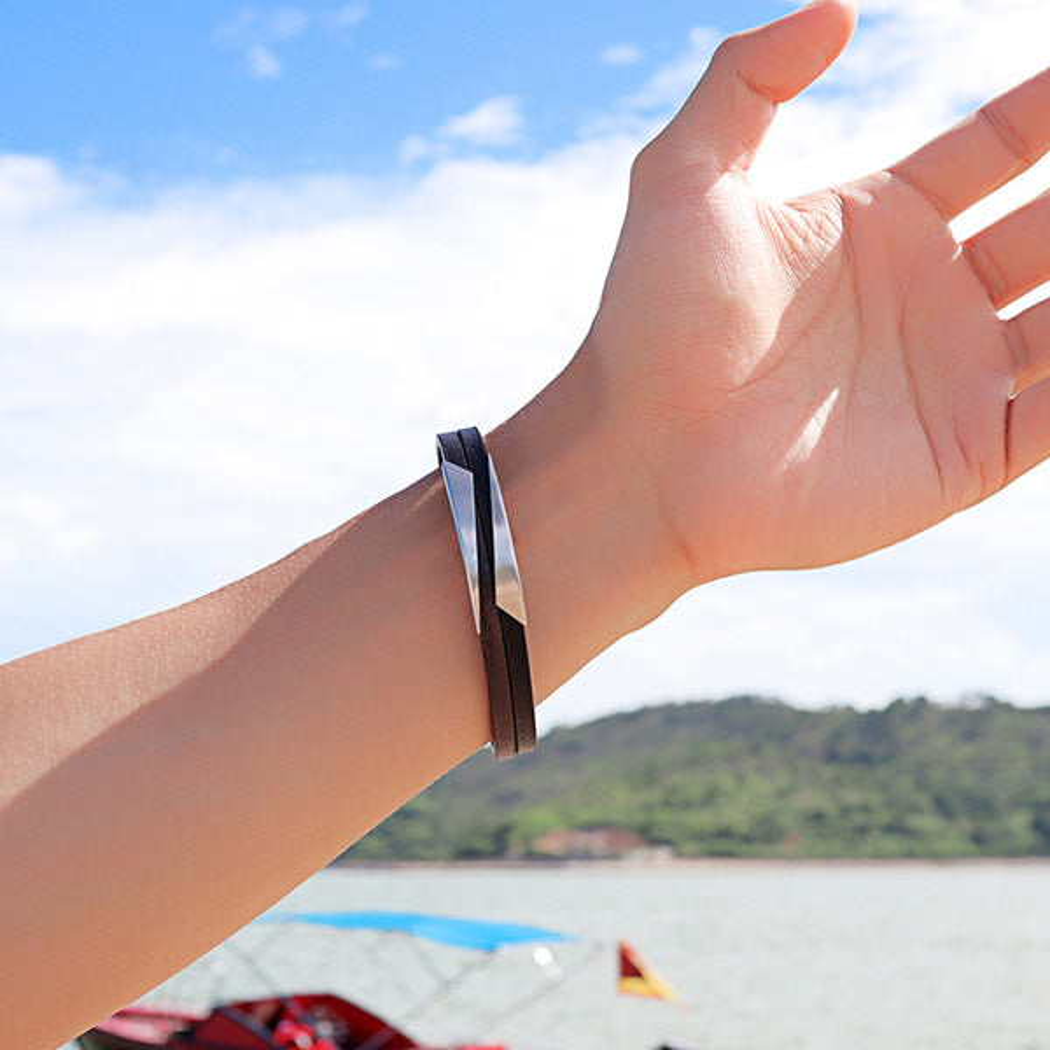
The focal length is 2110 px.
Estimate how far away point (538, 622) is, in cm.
43.5
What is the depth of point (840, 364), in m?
0.505
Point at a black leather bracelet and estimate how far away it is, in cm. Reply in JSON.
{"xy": [490, 585], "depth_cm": 41.9}
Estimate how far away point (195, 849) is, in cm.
39.5
